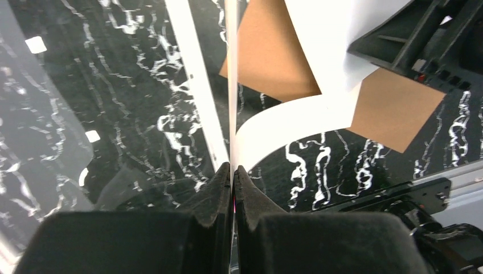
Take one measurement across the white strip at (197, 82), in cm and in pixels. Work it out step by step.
Actual size ≈ 2.1 cm
Opposite edges: (189, 85), (208, 80)
Size in the image = √((208 - 189)² + (85 - 80)²) = 20 px
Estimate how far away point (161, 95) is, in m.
0.283
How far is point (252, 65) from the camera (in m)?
0.284
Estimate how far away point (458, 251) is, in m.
0.293
